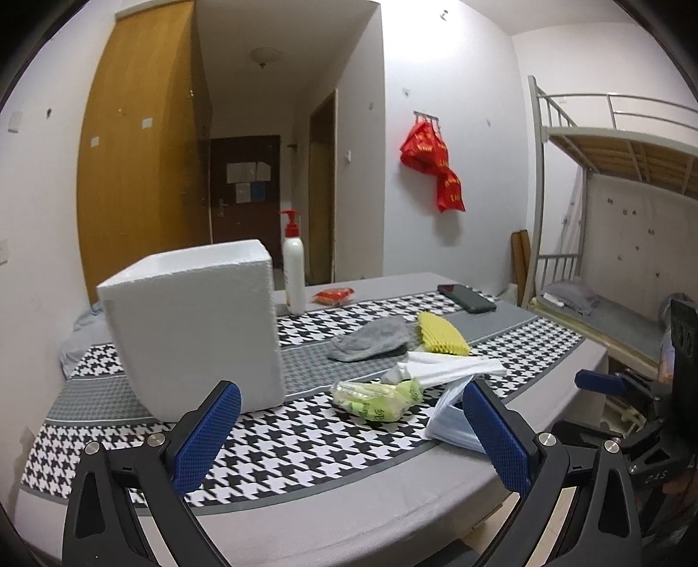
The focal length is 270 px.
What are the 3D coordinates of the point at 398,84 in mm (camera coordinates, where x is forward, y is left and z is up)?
(1242, -292, 1360)

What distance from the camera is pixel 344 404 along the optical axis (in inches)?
10.22

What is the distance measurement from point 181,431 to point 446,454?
22.5cm

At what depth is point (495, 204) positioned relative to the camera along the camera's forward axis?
72.93 inches

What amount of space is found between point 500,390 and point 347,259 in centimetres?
187.9

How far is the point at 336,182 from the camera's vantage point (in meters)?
2.093

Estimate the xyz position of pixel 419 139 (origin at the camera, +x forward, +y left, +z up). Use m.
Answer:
(1.341, -0.407, 0.969)

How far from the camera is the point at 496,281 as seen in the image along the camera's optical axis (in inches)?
84.28

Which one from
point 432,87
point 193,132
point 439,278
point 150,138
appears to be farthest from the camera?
point 193,132

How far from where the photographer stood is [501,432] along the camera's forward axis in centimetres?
7.4

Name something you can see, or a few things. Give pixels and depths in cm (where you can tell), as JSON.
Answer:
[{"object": "yellow foam net", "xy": [441, 336]}, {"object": "grey sock", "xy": [371, 343], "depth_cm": 39.6}, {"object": "green plastic packet", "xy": [375, 399], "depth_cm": 24.9}, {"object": "blue face mask", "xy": [452, 419], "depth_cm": 21.2}, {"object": "white pump bottle", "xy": [293, 271], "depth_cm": 48.4}, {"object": "bunk bed", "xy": [583, 211]}]

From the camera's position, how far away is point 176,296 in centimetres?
19.5

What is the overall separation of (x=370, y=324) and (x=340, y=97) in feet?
7.350

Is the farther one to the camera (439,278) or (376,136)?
(376,136)

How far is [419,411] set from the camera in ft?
0.886

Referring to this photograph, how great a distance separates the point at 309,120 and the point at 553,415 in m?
3.240

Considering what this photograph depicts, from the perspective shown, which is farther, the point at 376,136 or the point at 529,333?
the point at 376,136

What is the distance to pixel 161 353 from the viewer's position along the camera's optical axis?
20.2 centimetres
